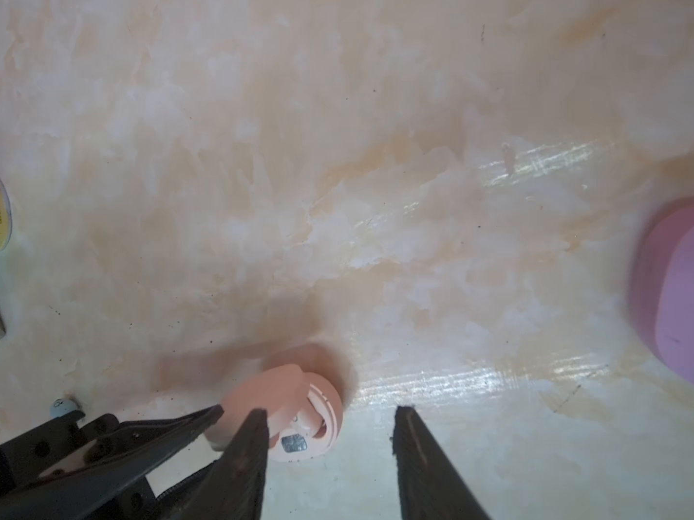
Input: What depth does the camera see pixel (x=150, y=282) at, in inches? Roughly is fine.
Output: 9 in, roughly.
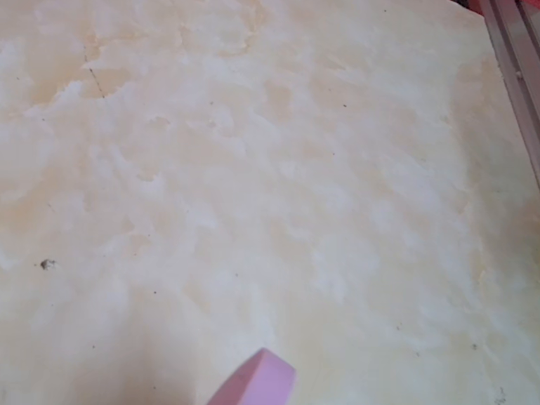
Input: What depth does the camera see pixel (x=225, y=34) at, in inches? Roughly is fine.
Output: 10 in, roughly.
